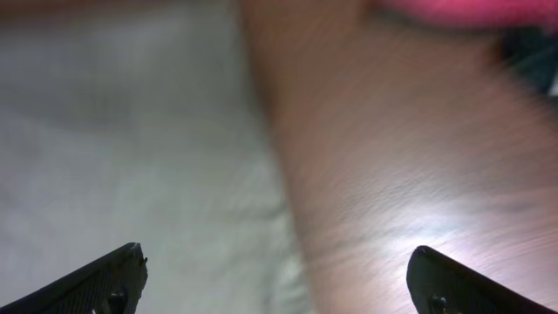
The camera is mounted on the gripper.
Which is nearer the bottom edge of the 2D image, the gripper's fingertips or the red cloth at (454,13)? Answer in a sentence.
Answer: The gripper's fingertips are closer to the bottom edge than the red cloth at (454,13).
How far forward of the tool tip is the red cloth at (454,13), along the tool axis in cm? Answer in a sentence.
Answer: Looking down the gripper's axis, the fingertips are behind the red cloth by 9.2 cm.
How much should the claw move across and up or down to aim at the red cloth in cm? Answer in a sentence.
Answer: Lining up the fingers on the red cloth means moving them 9.2 cm to the right and 7.8 cm up.
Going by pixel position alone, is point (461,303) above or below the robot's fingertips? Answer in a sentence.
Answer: In the picture, point (461,303) is below the robot's fingertips.
